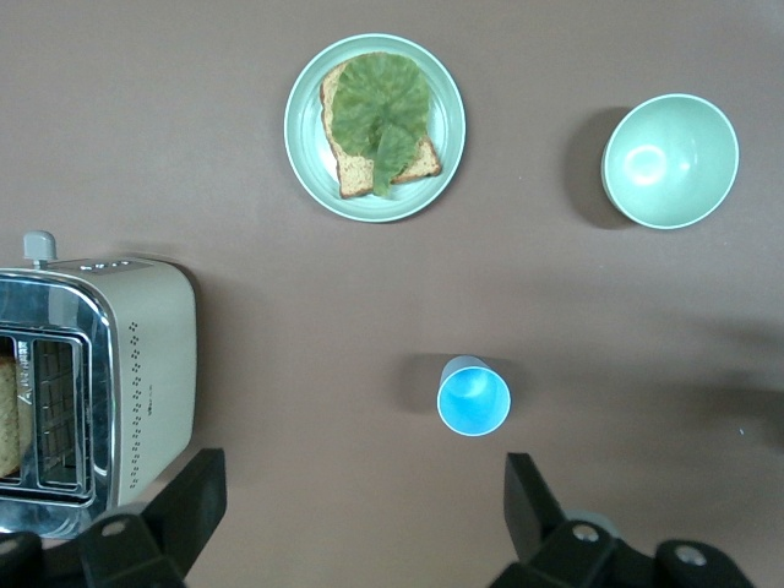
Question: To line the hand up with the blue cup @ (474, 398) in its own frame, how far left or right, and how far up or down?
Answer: 10.4 centimeters to the right; 9.3 centimeters down

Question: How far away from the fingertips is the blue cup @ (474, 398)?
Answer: 42.4 centimeters

